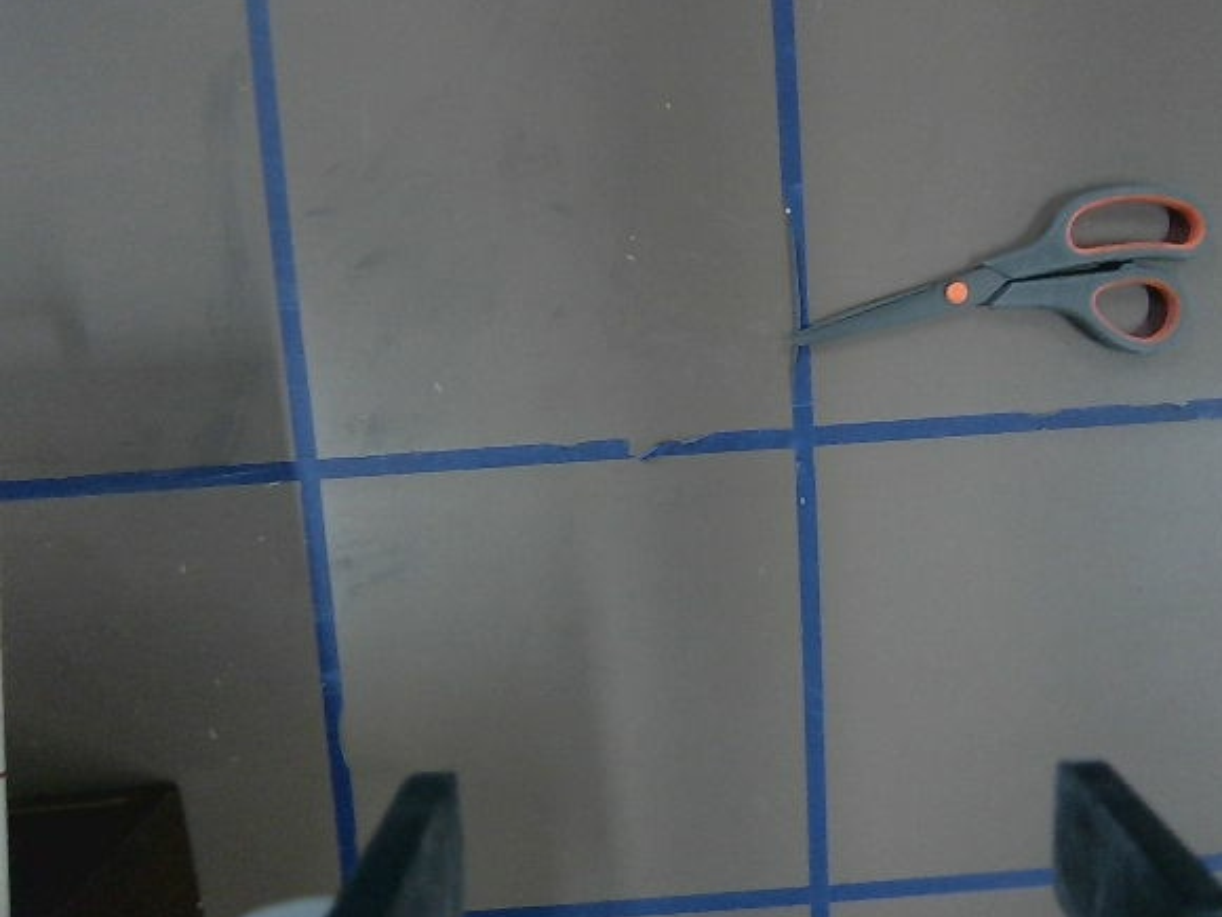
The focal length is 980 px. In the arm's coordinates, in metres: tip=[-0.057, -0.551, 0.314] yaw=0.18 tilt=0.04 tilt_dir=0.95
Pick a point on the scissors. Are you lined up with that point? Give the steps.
Scissors: at (1065, 272)
Going straight down, the gripper lands at: (690, 503)
Offset right in the image ~ 0.180 m
Offset up in the image ~ 0.106 m
Image right, in the arm's axes = (cos(yaw), sin(yaw)) = (cos(0.18), sin(0.18)) = (0.984, 0.179)
Image up, in the arm's axes = (-sin(yaw), cos(yaw)) = (-0.179, 0.984)
Move = offset right * image right + offset up * image up = 0.180 * (0.984, 0.179) + 0.106 * (-0.179, 0.984) = (0.158, 0.137) m
Goal = tip + move = (-0.057, -0.551) + (0.158, 0.137) = (0.101, -0.414) m
Length of the move = sqrt(0.158**2 + 0.137**2) = 0.209 m
Lined up (within 0.02 m)? 0.209 >= 0.02, so no
